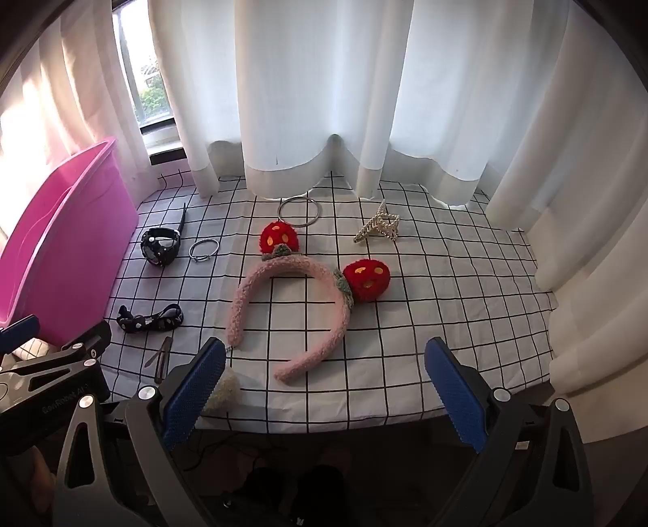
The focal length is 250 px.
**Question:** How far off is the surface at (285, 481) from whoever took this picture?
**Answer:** around 72.8 centimetres

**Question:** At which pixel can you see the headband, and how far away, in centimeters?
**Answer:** (342, 315), 29.7 centimetres

